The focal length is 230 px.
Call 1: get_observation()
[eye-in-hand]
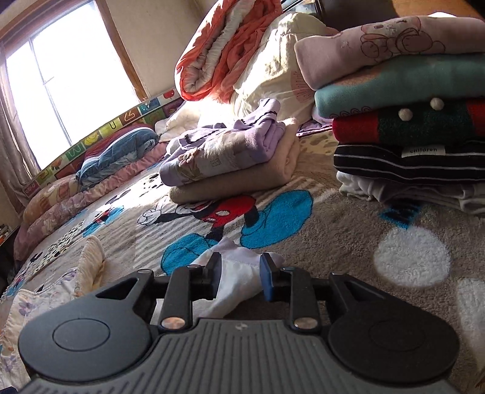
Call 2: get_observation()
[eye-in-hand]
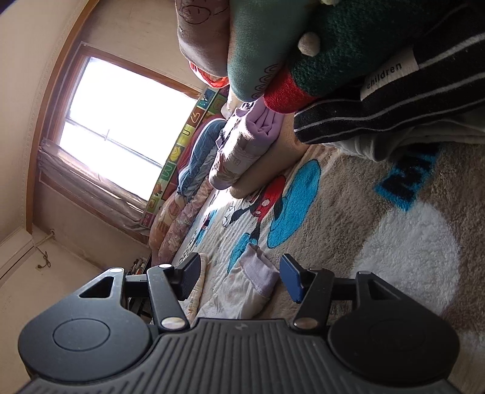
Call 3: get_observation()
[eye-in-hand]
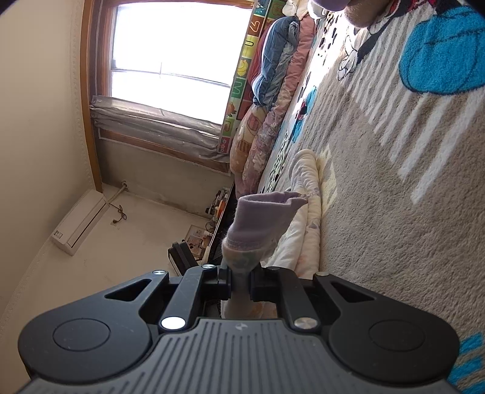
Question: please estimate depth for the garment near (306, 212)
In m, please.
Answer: 0.26 m

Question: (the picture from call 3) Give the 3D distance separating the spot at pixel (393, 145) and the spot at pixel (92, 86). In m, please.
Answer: 2.53 m

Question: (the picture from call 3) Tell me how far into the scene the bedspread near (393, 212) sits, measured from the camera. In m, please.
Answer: 0.12 m

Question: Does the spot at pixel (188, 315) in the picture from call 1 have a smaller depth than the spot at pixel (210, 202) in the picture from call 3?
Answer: yes

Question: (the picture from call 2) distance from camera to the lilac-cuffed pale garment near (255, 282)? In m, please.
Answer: 0.21 m

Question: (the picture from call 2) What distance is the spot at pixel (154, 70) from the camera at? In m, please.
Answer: 1.54 m

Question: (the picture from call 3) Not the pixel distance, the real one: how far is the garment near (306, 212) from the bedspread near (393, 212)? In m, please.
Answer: 0.14 m

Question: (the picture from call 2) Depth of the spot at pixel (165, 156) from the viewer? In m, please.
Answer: 1.87 m

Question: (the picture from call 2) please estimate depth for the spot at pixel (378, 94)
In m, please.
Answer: 0.09 m

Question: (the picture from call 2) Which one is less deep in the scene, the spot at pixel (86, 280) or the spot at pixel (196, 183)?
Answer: the spot at pixel (196, 183)

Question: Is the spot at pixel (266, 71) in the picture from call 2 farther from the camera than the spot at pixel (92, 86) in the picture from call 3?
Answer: no

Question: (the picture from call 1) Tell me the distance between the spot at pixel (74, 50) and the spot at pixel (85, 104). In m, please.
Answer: 0.59 m

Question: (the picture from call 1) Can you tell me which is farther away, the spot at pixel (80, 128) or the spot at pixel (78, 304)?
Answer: the spot at pixel (80, 128)

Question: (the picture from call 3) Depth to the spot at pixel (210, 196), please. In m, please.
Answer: 2.43 m

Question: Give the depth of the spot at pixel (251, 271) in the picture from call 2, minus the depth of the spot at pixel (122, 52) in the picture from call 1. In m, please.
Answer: -1.12 m

